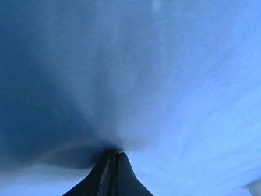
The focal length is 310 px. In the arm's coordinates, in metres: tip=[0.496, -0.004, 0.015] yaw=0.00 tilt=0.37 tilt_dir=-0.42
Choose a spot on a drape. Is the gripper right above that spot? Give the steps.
Drape: at (113, 87)
Spot straight below the gripper: (115, 155)
Offset right in the image ≈ 0.001 m
Offset up in the image ≈ 0.056 m
Image right, in the arm's axes = (cos(yaw), sin(yaw)) = (cos(0.00), sin(0.00)) = (1.000, 0.000)
Image up, in the arm's axes = (-sin(yaw), cos(yaw)) = (0.000, 1.000)
Move = offset right * image right + offset up * image up = 0.001 * (1.000, 0.000) + 0.056 * (0.000, 1.000) = (0.001, 0.056) m
Target = tip + move = (0.496, -0.004) + (0.001, 0.056) = (0.497, 0.052) m
Distance to move = sqrt(0.001^2 + 0.056^2) = 0.056 m
Lined up (within 0.02 m)? 0.056 >= 0.02, so no
